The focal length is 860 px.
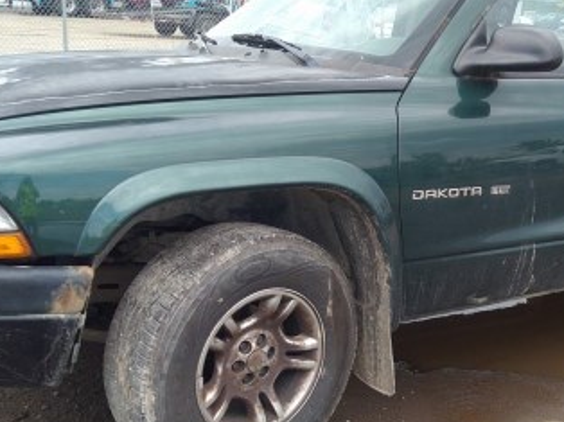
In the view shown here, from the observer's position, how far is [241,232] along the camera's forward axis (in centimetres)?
276

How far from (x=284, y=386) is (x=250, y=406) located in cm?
15

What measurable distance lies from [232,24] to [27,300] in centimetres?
190

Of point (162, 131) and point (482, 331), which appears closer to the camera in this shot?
point (162, 131)

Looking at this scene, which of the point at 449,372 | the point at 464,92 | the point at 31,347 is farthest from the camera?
the point at 449,372

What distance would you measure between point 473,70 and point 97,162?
131 centimetres

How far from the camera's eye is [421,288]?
3041mm

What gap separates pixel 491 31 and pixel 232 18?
1.35 meters

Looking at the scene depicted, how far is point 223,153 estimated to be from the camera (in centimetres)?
261

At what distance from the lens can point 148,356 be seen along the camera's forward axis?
2576mm

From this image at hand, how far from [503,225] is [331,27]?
1062 millimetres

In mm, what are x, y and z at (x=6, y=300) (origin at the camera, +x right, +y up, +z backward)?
(-749, -250, -2448)

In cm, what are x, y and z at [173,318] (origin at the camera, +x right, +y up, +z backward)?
(-32, -32, -257)

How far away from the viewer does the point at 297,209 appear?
3060mm

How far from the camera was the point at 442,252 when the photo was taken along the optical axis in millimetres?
3010

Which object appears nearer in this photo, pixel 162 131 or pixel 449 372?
pixel 162 131

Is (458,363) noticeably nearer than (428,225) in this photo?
No

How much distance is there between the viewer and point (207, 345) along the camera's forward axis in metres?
2.65

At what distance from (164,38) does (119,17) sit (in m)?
3.67

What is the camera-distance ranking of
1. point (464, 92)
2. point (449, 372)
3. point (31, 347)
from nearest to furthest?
1. point (31, 347)
2. point (464, 92)
3. point (449, 372)

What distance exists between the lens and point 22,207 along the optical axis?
242cm

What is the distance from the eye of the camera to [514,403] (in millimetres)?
3477

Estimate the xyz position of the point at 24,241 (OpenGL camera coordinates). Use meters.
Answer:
(-0.70, -0.09, -2.45)
